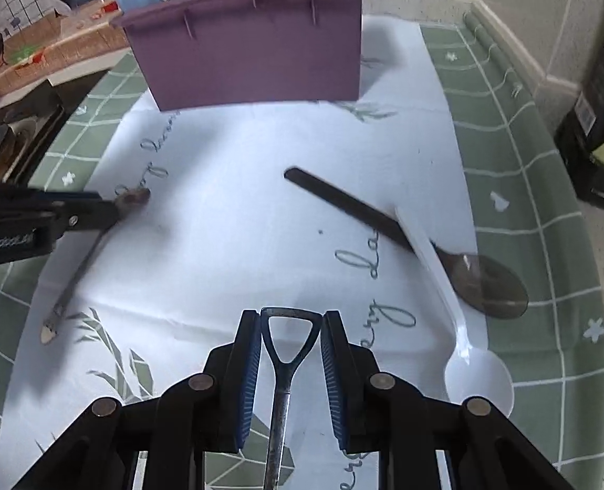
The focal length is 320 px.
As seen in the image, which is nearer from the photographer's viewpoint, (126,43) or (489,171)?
(489,171)

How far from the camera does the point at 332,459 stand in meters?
0.13

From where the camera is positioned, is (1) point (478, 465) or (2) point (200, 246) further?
(2) point (200, 246)

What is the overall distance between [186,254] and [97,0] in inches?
18.24

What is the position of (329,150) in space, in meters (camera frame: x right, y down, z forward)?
(0.020, -0.066, 0.219)

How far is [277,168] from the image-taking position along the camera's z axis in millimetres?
215

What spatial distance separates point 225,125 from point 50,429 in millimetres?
260

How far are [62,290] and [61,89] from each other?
36.8 cm

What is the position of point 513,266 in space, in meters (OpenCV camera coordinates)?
(0.127, 0.013, 0.163)

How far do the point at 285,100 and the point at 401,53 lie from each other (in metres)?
0.15

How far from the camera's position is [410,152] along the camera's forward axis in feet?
0.70

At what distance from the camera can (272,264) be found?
0.18 meters

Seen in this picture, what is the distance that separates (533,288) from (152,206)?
0.25 m

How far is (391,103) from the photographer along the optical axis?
0.24 meters

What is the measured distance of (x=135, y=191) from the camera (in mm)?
218

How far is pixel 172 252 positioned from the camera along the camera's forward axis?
0.19m

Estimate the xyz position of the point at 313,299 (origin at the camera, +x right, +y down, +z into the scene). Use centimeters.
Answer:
(0.6, 2.9, 16.7)

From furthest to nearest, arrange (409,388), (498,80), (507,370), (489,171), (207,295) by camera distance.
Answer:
1. (498,80)
2. (489,171)
3. (207,295)
4. (507,370)
5. (409,388)

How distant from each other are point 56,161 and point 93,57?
298mm

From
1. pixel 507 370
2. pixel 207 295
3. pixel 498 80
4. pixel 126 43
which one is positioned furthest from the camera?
pixel 126 43

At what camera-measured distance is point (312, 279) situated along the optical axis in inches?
6.82

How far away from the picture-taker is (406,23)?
1.031ft
